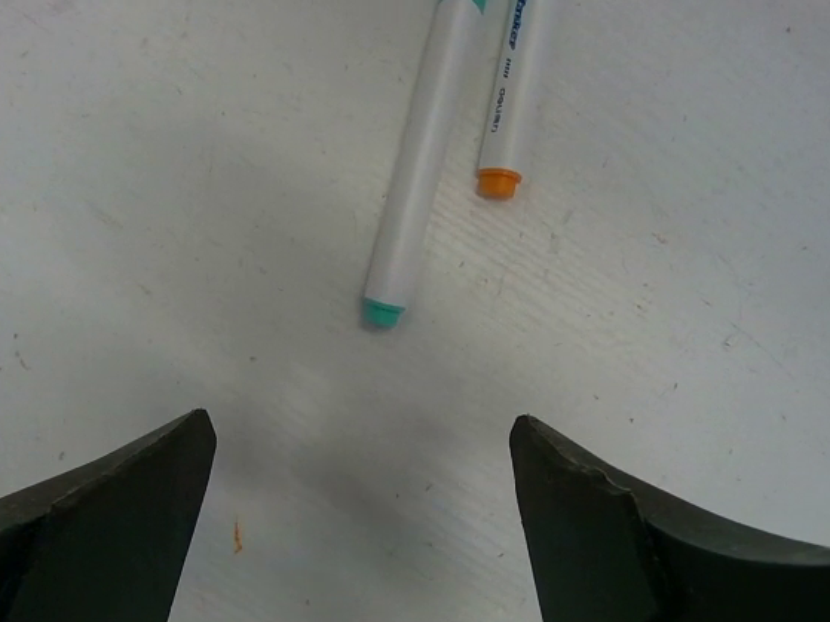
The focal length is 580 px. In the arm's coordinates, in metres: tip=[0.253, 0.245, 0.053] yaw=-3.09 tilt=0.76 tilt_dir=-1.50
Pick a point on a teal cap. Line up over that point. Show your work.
Teal cap: pixel (382, 315)
Going straight down, the gripper lands at: (367, 401)
Offset right in the picture ~ 0.005 m
Offset up in the picture ~ 0.028 m
Picture right, in the arm's axes = (cos(yaw), sin(yaw)) = (cos(-3.09), sin(-3.09)) = (-0.999, -0.052)
Picture up, in the arm's axes = (-sin(yaw), cos(yaw)) = (0.052, -0.999)
Move = offset right * picture right + offset up * picture up = 0.005 * (-0.999, -0.052) + 0.028 * (0.052, -0.999) = (-0.004, -0.028) m
New position = tip + move = (0.253, 0.245) + (-0.004, -0.028) = (0.249, 0.217) m
Length of the move = sqrt((-0.004)**2 + (-0.028)**2) = 0.028 m
Already lined up (within 0.02 m)? 0.028 >= 0.02, so no
